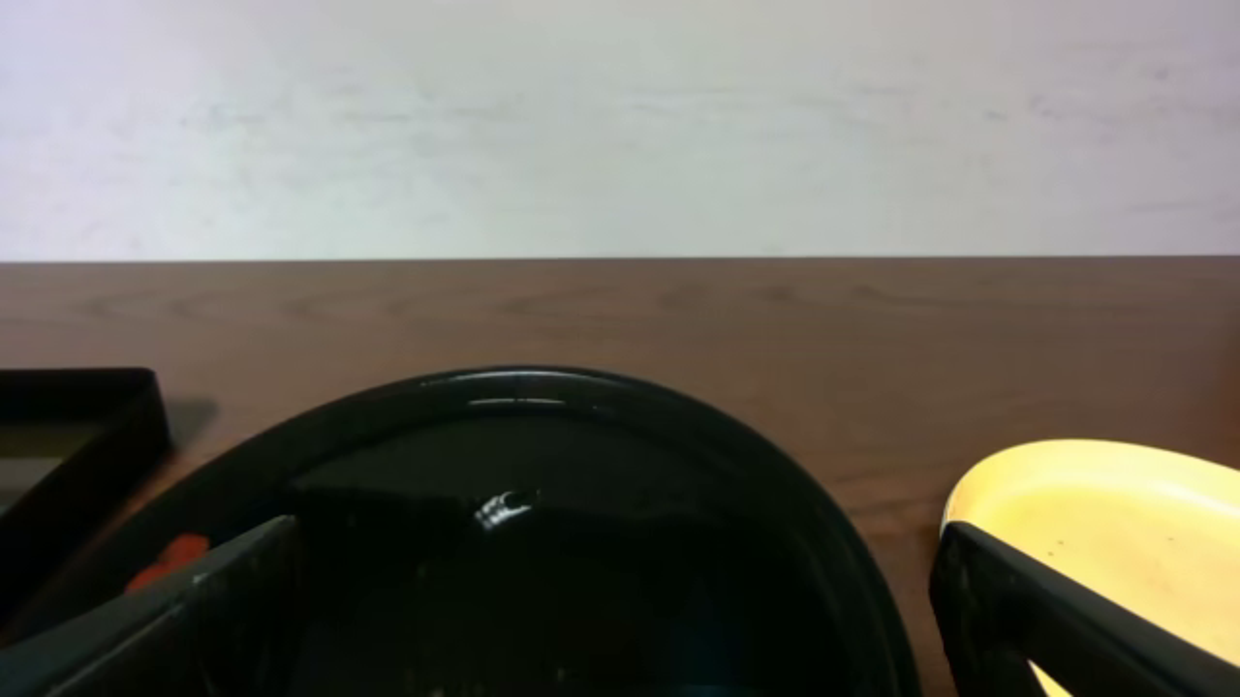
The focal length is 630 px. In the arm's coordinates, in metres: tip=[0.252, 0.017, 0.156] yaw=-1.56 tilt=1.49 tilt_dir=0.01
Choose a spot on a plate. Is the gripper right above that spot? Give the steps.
Plate: pixel (1122, 514)
Spot straight below the gripper: below the picture
Error right in the picture ~ 0.238 m
Error up in the picture ~ 0.163 m
Picture right, in the arm's axes = (cos(yaw), sin(yaw)) = (cos(-1.56), sin(-1.56)) = (0.011, -1.000)
Picture up, in the arm's axes = (-sin(yaw), cos(yaw)) = (1.000, 0.011)
Move = error right * picture right + error up * picture up = 0.238 * (0.011, -1.000) + 0.163 * (1.000, 0.011) = (0.166, -0.236) m
New position = tip + move = (0.252, 0.017) + (0.166, -0.236) = (0.418, -0.219) m
Distance to move = sqrt(0.166**2 + (-0.236)**2) = 0.289 m
Lined up (within 0.02 m)? 0.289 >= 0.02, so no
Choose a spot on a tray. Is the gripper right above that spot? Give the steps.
Tray: pixel (580, 419)
Spot straight below the gripper: below the picture
Error right in the picture ~ -0.033 m
Error up in the picture ~ 0.246 m
Picture right, in the arm's axes = (cos(yaw), sin(yaw)) = (cos(-1.56), sin(-1.56)) = (0.011, -1.000)
Picture up, in the arm's axes = (-sin(yaw), cos(yaw)) = (1.000, 0.011)
Move = error right * picture right + error up * picture up = -0.033 * (0.011, -1.000) + 0.246 * (1.000, 0.011) = (0.246, 0.036) m
New position = tip + move = (0.252, 0.017) + (0.246, 0.036) = (0.498, 0.053) m
Distance to move = sqrt(0.246**2 + 0.036**2) = 0.249 m
Lined up (within 0.02 m)? 0.249 >= 0.02, so no
